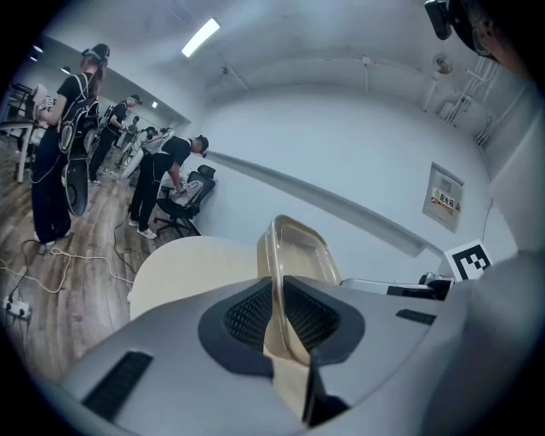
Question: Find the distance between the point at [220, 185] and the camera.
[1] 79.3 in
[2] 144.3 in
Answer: 1

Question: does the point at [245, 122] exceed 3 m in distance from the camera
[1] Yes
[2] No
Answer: 2

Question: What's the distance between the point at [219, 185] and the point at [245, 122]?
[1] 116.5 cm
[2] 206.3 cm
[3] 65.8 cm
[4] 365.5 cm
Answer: 1

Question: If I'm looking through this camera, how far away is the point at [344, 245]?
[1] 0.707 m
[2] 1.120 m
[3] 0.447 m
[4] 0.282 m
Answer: 2

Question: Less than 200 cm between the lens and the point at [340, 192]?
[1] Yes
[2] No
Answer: 1

